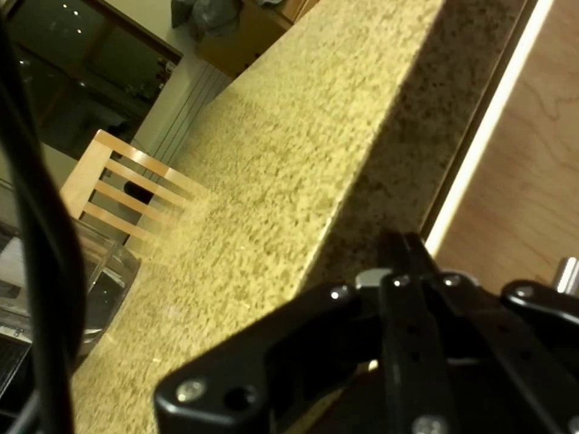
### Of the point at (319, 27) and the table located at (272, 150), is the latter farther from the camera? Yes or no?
No.

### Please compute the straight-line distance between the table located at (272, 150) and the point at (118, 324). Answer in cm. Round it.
Approx. 28 centimetres.

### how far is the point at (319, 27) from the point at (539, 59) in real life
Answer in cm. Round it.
Approx. 21 centimetres.

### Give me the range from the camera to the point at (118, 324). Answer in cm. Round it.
Approx. 47 centimetres.

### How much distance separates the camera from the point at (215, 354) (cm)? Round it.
Approx. 10 centimetres.

